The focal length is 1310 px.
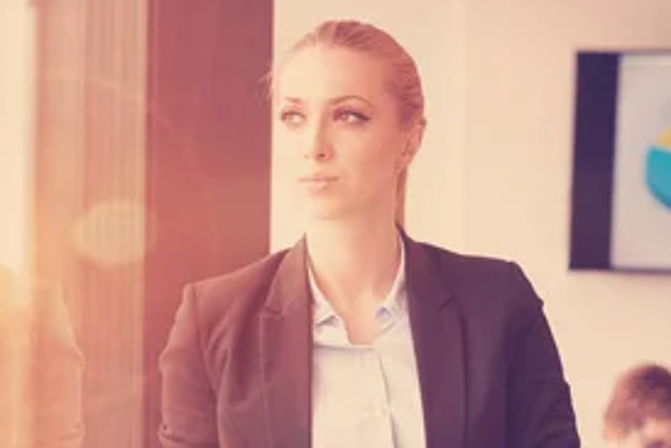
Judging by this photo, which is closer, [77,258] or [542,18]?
[77,258]

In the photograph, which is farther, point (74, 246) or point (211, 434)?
point (74, 246)

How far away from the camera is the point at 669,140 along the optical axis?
4559 mm

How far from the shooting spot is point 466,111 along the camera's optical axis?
4.52m

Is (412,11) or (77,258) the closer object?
(77,258)

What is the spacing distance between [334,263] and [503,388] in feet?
0.69

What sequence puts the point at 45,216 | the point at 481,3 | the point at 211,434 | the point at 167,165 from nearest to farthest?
the point at 211,434 < the point at 167,165 < the point at 45,216 < the point at 481,3

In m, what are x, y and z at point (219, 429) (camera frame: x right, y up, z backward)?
(-0.11, -0.20, -1.27)

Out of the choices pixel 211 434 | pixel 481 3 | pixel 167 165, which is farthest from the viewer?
pixel 481 3

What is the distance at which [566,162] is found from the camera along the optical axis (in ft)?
15.0

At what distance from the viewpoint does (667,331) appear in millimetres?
4617

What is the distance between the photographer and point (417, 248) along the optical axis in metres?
1.34

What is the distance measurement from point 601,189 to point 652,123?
0.29m

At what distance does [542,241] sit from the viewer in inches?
180

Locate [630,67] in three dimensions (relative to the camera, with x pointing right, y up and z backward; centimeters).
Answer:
(101, 54, -450)

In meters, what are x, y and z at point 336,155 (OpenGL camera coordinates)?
(0.00, 0.07, -1.28)

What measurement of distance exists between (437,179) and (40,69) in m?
2.58

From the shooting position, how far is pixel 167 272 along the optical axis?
1793 millimetres

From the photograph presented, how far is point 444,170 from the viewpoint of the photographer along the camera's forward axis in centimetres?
458

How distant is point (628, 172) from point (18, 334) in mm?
3085

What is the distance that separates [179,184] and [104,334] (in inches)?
14.2

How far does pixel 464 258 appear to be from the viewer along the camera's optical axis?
4.48 ft

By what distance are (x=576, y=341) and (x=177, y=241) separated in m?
3.04
